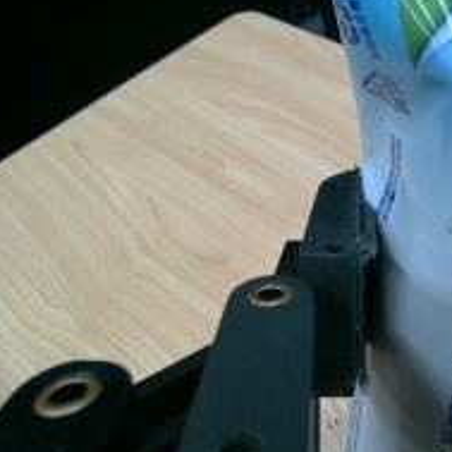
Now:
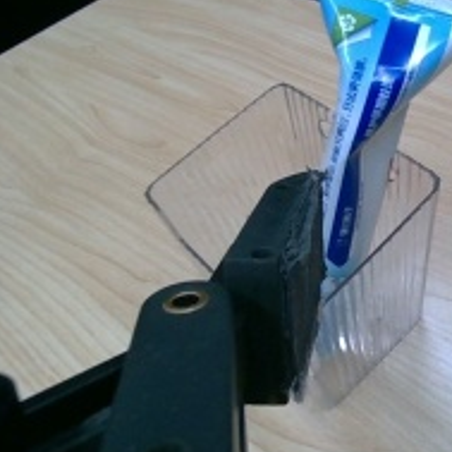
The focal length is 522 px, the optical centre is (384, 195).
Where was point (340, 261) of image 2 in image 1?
out of view
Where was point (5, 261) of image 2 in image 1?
hidden
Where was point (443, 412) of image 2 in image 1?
out of view
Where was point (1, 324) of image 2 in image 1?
out of view
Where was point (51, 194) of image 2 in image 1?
[99, 320]
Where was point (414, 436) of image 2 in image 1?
out of view
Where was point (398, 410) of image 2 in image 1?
out of view
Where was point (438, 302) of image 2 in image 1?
out of view
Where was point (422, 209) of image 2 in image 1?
out of view
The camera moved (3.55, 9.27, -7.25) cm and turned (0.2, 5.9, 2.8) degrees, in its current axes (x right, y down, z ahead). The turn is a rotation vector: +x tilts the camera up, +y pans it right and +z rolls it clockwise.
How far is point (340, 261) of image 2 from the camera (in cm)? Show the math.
Match in image 1: out of view, so can't triangulate
Estimated depth ~ 22.2 cm
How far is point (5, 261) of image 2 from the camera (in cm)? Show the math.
Match in image 1: hidden, so can't triangulate
Estimated depth ~ 35.0 cm
